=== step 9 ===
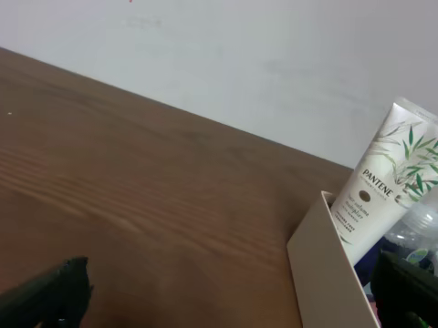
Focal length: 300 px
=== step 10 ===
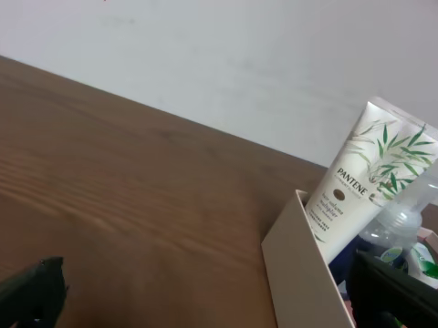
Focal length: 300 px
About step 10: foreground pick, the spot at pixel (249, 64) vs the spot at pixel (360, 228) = the spot at pixel (360, 228)
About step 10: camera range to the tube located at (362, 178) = 0.261 metres
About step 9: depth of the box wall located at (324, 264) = 0.272 metres
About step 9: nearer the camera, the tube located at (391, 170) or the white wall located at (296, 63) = the tube
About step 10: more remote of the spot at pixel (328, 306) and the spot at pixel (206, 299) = the spot at pixel (206, 299)
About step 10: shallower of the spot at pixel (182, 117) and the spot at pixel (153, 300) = the spot at pixel (153, 300)
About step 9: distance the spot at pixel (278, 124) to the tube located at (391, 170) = 0.372 metres
